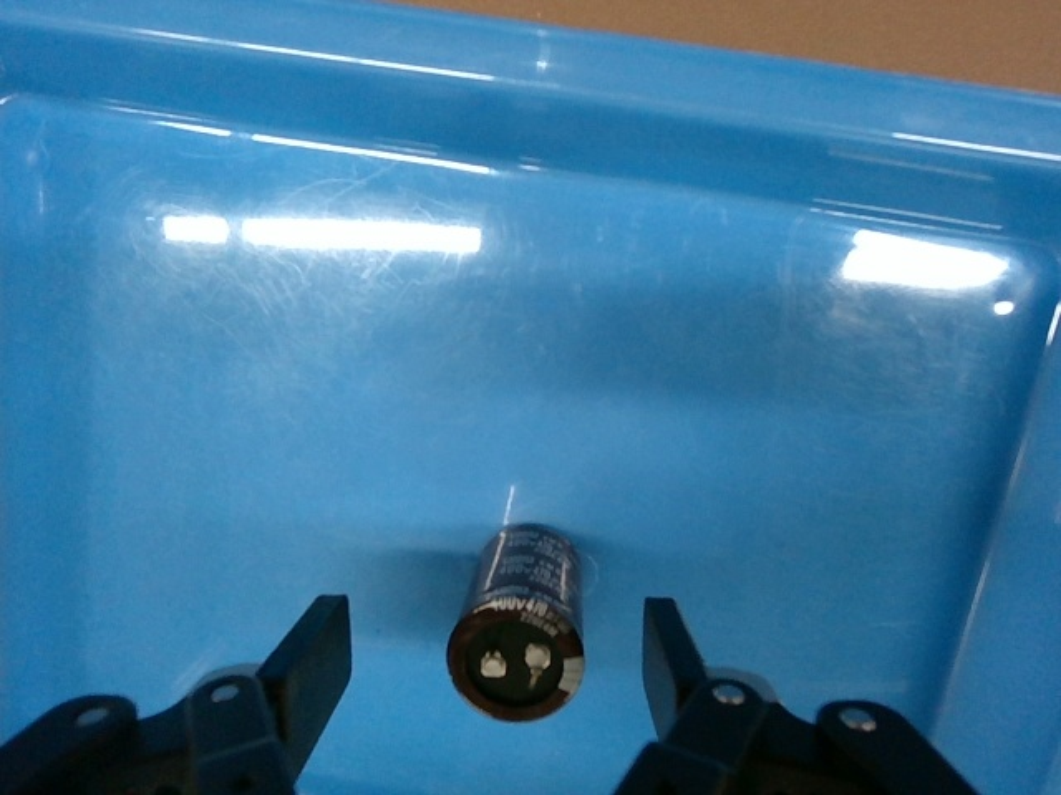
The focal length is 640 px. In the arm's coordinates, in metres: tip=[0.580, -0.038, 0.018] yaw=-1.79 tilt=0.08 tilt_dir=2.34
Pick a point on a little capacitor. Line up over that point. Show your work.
Little capacitor: pixel (516, 623)
Spot straight below the gripper: (495, 647)
Error right in the picture ≈ 0.008 m
Error up in the picture ≈ 0.020 m
Picture right, in the arm's axes = (cos(yaw), sin(yaw)) = (cos(-1.79), sin(-1.79)) = (-0.217, -0.976)
Picture up, in the arm's axes = (-sin(yaw), cos(yaw)) = (0.976, -0.217)
Move = error right × picture right + error up × picture up = 0.008 × (-0.217, -0.976) + 0.020 × (0.976, -0.217) = (0.018, -0.012) m
Target = tip + move = (0.580, -0.038) + (0.018, -0.012) = (0.598, -0.050) m
Length of the move = √(0.018² + (-0.012)²) = 0.022 m
Lined up already (within 0.02 m)? 0.022 ≥ 0.02, so no
